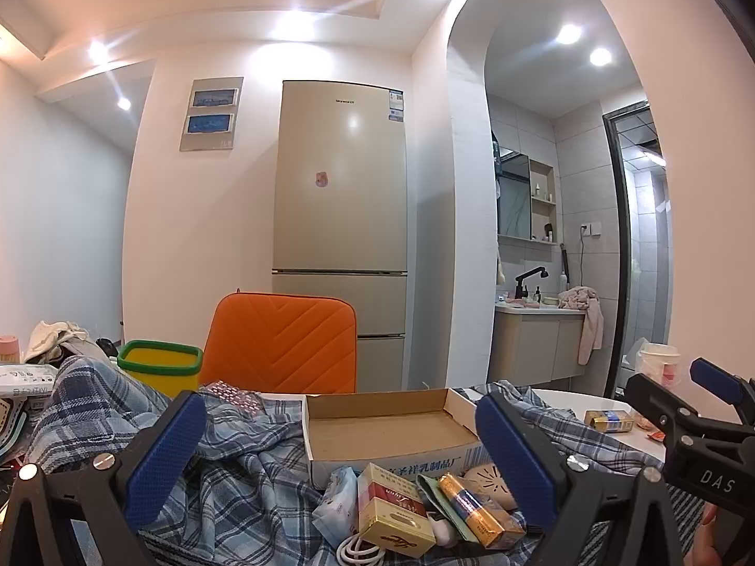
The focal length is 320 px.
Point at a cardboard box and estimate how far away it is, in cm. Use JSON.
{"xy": [413, 433], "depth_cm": 41.8}
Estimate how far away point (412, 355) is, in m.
1.761
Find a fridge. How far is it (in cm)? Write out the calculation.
Position in the image: (341, 165)
Edges: (274, 234), (406, 238)
Span in pixels = √((406 − 274)² + (238 − 234)²) = 132 px
Real span ≈ 50.6 cm
Distance = focal length × real span / span in pixels = 320 × 50.6 / 132 = 122.7 cm
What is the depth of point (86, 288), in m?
2.367
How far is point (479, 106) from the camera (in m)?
1.277
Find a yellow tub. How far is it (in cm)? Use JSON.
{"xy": [167, 367], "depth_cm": 40.4}
